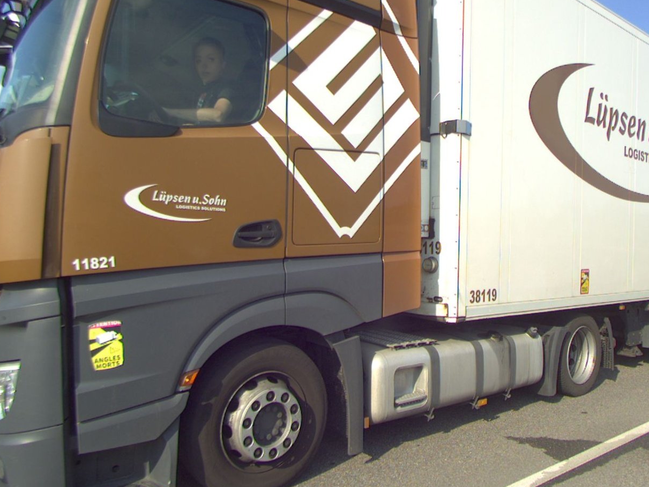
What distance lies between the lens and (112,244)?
2739 mm

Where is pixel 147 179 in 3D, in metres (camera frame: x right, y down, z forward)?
(-0.90, -0.31, 2.83)

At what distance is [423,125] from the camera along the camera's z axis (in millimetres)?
4220

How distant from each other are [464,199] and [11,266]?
302 centimetres

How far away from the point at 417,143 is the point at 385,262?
3.24 feet

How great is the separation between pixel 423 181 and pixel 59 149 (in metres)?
2.63

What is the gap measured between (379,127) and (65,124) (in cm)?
191

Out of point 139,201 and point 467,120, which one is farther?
point 467,120

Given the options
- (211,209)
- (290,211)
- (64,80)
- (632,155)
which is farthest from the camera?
(632,155)

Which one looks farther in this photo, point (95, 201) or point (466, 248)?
point (466, 248)

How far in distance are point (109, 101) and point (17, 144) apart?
44 cm

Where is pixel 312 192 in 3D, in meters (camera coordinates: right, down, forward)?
(-0.07, -0.31, 3.38)

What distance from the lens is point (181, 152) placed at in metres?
2.91

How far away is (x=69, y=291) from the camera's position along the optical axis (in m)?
2.69

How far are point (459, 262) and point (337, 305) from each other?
1.22 meters

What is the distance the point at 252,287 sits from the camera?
10.2 feet

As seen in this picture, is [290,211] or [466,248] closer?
[290,211]

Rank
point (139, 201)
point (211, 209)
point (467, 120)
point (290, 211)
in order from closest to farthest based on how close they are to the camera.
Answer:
1. point (139, 201)
2. point (211, 209)
3. point (290, 211)
4. point (467, 120)

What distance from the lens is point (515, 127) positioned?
4.46 metres

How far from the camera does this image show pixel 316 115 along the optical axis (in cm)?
338

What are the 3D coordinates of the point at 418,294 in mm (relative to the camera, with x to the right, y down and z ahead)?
(694, 362, 3857)

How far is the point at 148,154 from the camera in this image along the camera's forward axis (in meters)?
2.82

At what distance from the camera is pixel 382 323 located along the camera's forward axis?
534 centimetres
